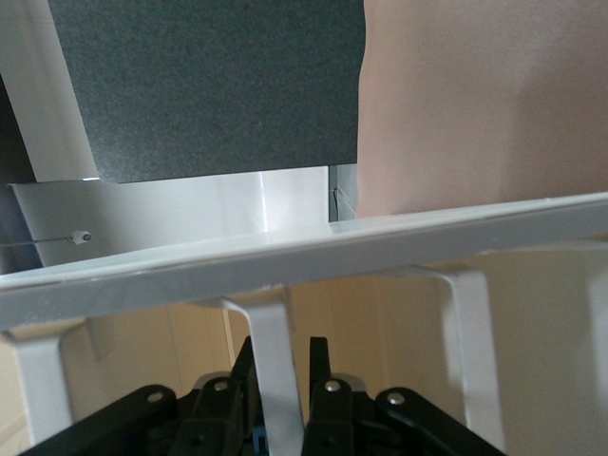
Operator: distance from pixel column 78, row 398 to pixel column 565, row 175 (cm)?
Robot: They're about 23.4 cm apart.
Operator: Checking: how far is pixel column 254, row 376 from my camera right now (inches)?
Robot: Depth: 5.3 in.
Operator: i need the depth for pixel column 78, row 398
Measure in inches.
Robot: Estimated at 4.4 in.
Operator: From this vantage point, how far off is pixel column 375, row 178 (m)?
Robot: I'd estimate 0.493 m.
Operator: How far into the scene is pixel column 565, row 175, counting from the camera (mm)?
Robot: The camera is 191 mm from pixel column 565, row 175.
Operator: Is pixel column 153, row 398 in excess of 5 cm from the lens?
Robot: Yes.
